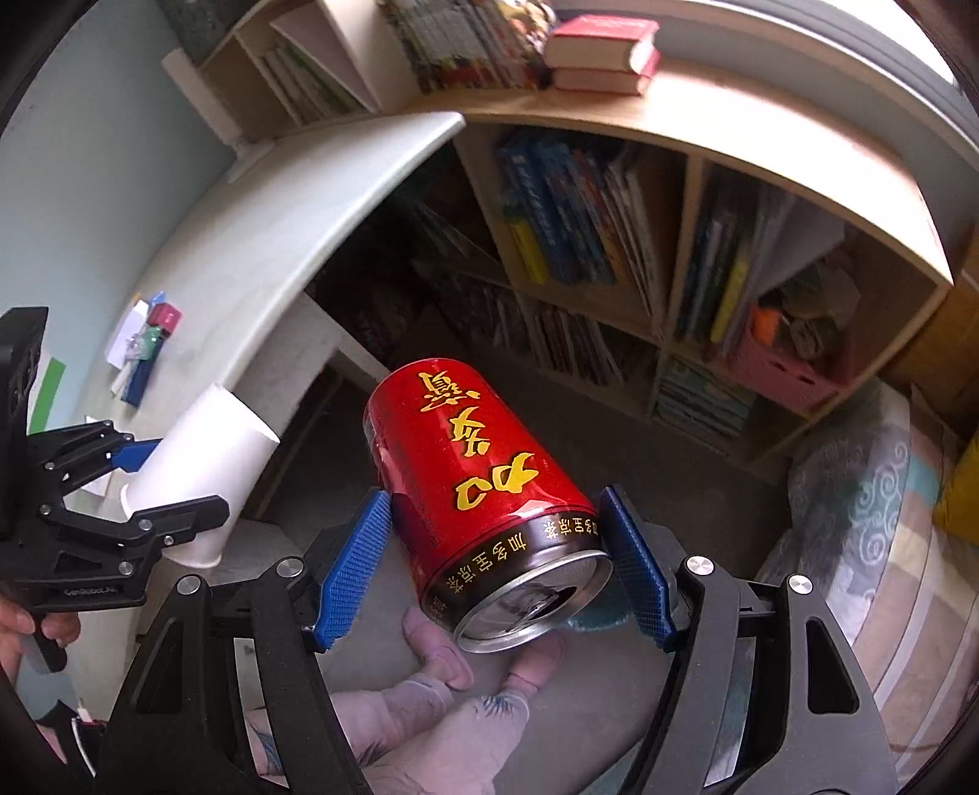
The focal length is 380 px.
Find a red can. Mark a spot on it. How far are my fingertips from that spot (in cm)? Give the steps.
Where the fingertips would meet: at (498, 501), depth ~ 12.9 cm
Red can: at (497, 531), depth ~ 8.5 cm
Forward = object depth - fingertip depth = 8.5 - 12.9 = -4.4 cm
Right of the fingertips ~ 0.0 cm
Down from the fingertips ~ -0.5 cm
Distance = sqrt(forward**2 + right**2 + down**2) = sqrt((-4.4)**2 + 0.0**2 + (-0.5)**2) = 4.4 cm
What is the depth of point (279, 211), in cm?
33.5
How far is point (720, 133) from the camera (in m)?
0.238
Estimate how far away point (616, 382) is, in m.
0.920
